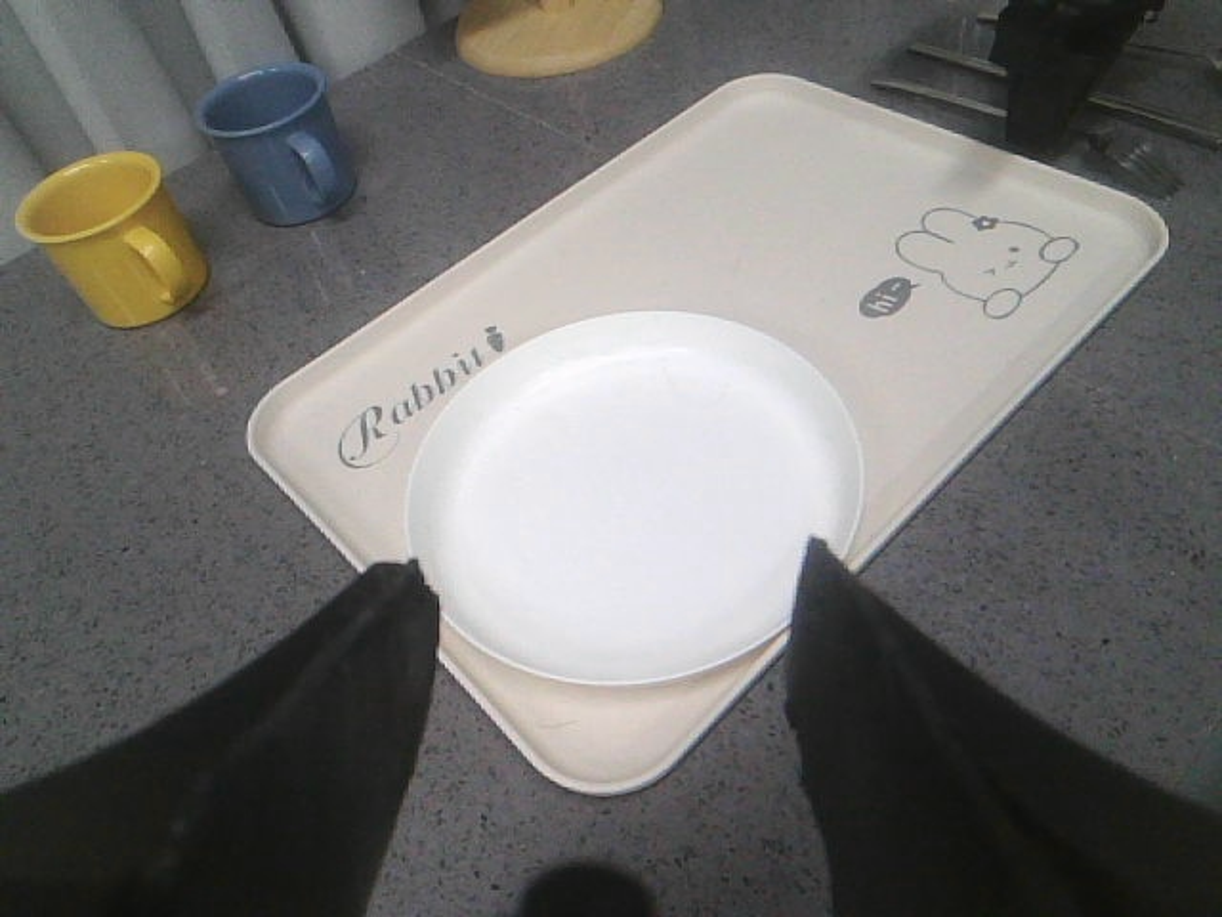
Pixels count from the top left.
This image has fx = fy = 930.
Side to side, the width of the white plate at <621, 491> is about 7.1 inches.
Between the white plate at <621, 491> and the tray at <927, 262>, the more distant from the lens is the tray.
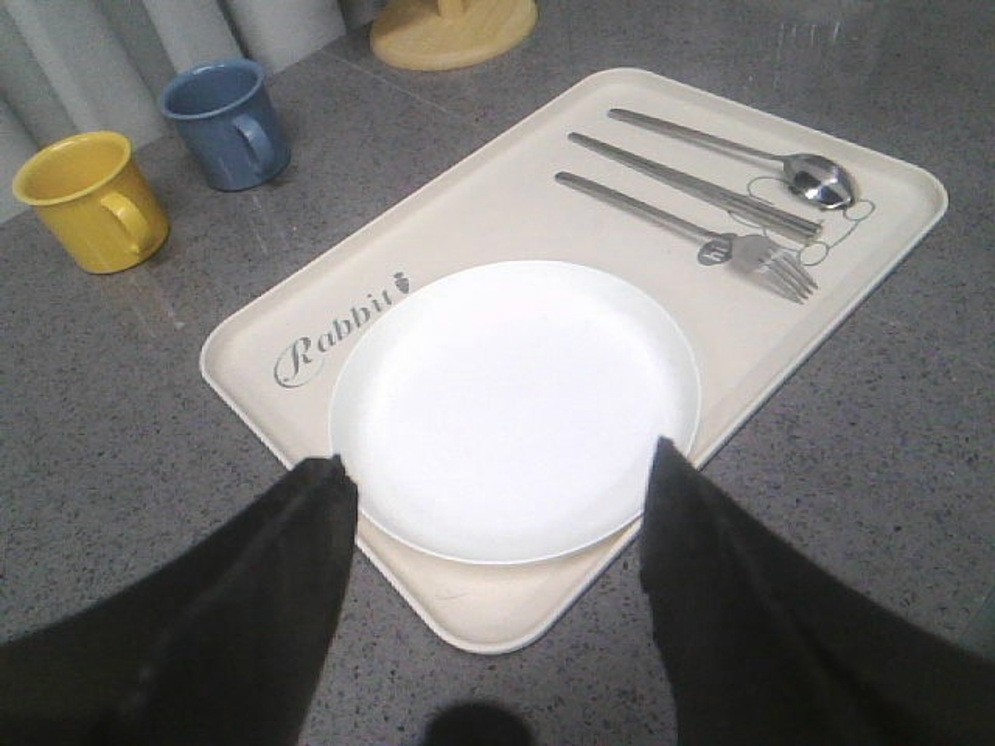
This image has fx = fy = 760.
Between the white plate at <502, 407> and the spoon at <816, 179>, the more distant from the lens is the spoon.
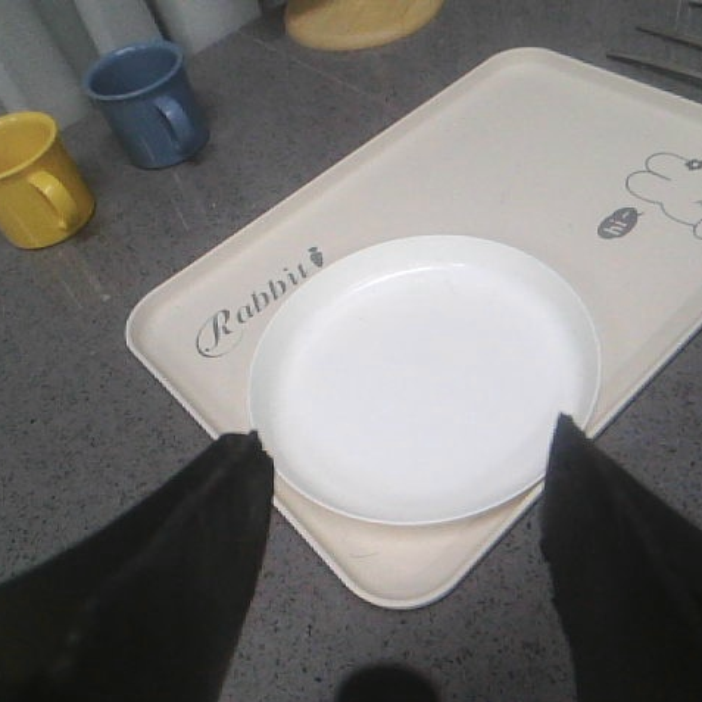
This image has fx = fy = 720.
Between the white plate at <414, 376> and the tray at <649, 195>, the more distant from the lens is the tray.
